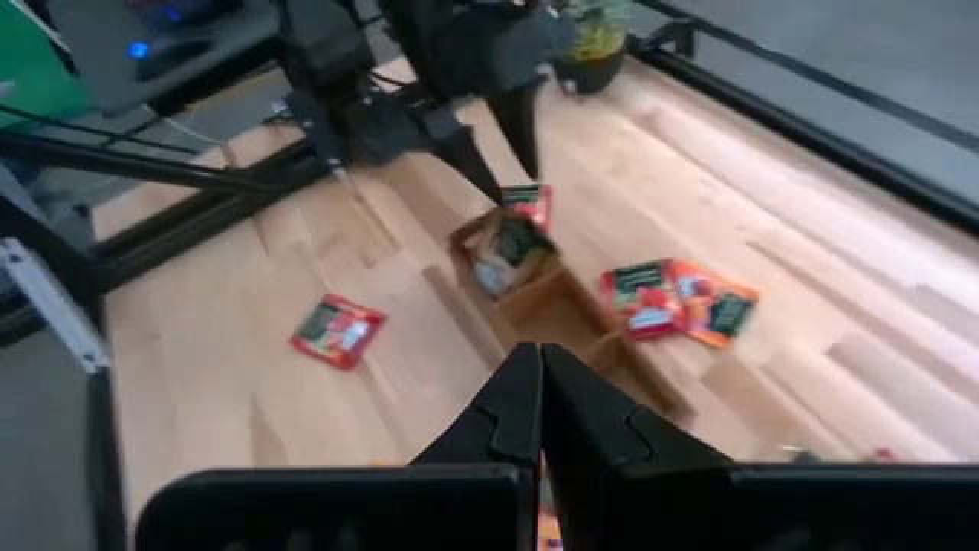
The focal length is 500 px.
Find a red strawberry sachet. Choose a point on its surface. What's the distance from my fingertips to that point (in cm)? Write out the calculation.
Where the fingertips would meet: pixel (546, 361), depth ≈ 10.9 cm
Red strawberry sachet: pixel (338, 329), depth ≈ 48.5 cm
Ahead = object depth − fingertip depth = 48.5 − 10.9 = 37.6 cm
Right of the fingertips ≈ -16.7 cm
Down from the fingertips ≈ 3.4 cm
Straight-line distance = √(ahead² + right² + down²) = √(37.6² + (-16.7)² + 3.4²) = 41.3 cm
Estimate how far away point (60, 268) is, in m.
0.53
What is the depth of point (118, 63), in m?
0.80
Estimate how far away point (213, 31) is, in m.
0.79
